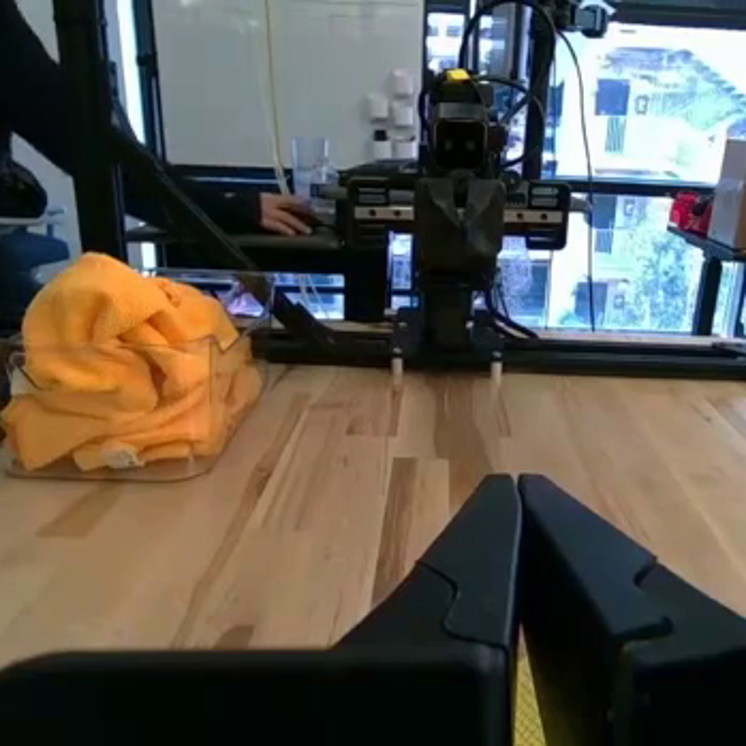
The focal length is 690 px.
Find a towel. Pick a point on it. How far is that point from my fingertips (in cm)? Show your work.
Where the fingertips would meet: pixel (523, 503), depth ≈ 10.9 cm
Towel: pixel (137, 394), depth ≈ 47.2 cm
Ahead = object depth - fingertip depth = 47.2 - 10.9 = 36.3 cm
Right of the fingertips ≈ -22.9 cm
Down from the fingertips ≈ -1.2 cm
Total distance = √(ahead² + right² + down²) = √(36.3² + (-22.9)² + (-1.2)²) = 42.9 cm
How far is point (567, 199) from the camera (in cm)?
58.0
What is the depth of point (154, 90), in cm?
269.0
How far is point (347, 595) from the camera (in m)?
0.389
